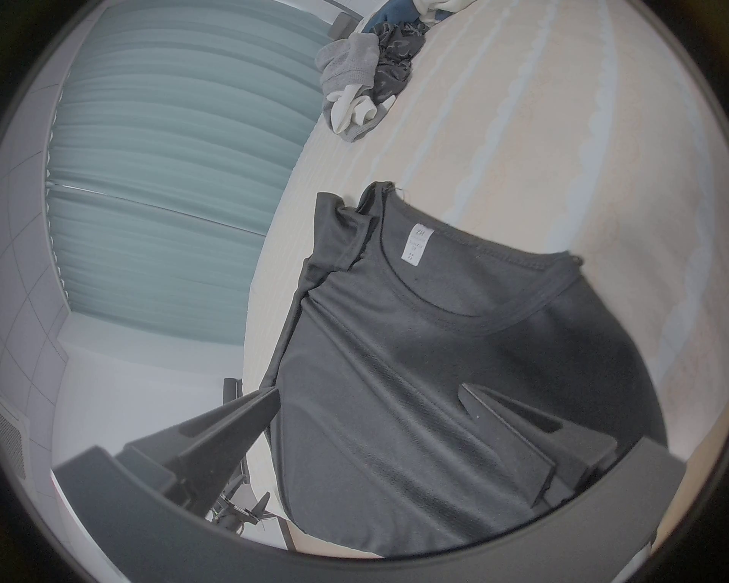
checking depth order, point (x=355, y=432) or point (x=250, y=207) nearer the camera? Point (x=355, y=432).
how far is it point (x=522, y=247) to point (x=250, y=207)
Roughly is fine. 1719 mm.
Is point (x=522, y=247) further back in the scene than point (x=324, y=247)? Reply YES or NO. NO.
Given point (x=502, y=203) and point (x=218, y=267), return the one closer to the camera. Point (x=502, y=203).
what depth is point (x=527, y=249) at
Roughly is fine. 87 mm.
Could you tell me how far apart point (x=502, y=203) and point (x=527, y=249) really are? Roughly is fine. 36 mm.
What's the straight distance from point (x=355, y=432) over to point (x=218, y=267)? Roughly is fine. 1963 mm.
